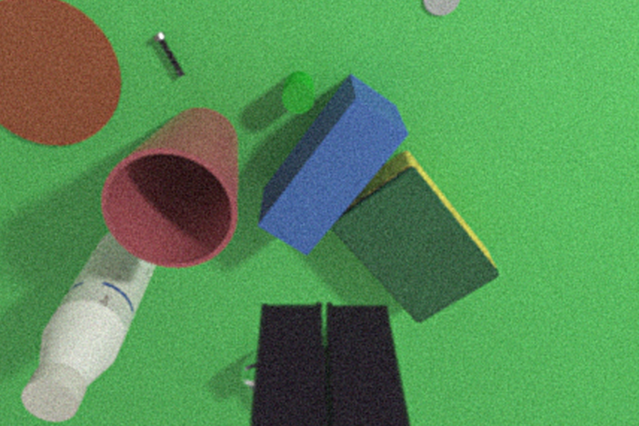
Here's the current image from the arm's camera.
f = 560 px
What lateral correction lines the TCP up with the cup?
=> left 86 mm
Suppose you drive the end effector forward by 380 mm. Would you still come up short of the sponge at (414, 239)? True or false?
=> false
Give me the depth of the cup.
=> approx. 368 mm
